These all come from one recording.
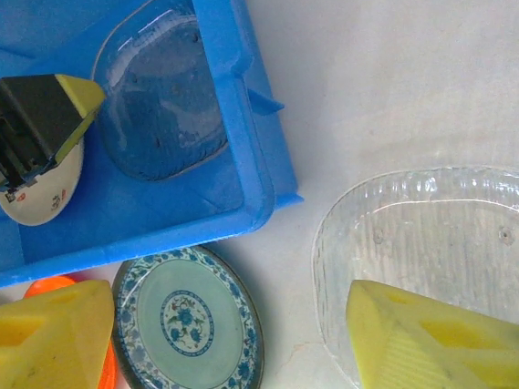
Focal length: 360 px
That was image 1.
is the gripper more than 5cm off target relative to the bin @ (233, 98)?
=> no
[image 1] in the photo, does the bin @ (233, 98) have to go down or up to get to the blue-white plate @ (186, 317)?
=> down
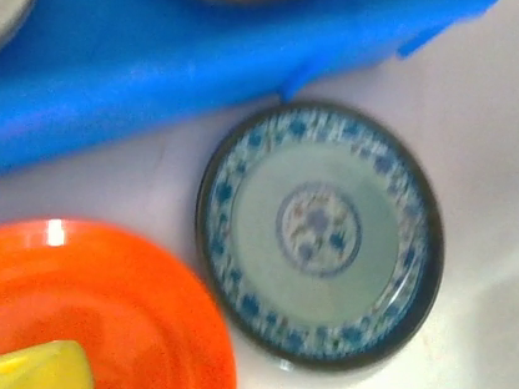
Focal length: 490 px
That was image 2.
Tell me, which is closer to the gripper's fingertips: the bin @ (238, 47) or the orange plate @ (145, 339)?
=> the bin
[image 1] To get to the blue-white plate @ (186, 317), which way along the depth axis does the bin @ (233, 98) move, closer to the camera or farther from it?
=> farther
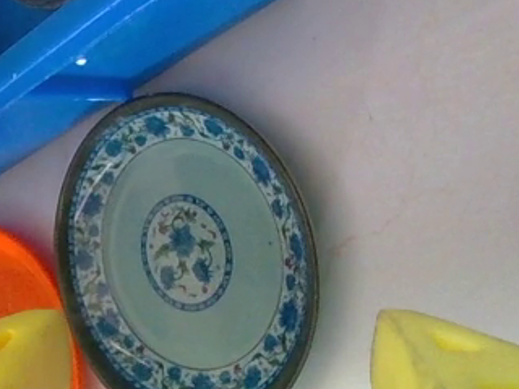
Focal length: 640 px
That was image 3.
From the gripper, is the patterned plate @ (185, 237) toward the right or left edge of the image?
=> left
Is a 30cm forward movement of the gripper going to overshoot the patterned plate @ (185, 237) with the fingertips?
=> yes
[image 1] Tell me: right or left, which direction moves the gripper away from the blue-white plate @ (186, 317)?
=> right
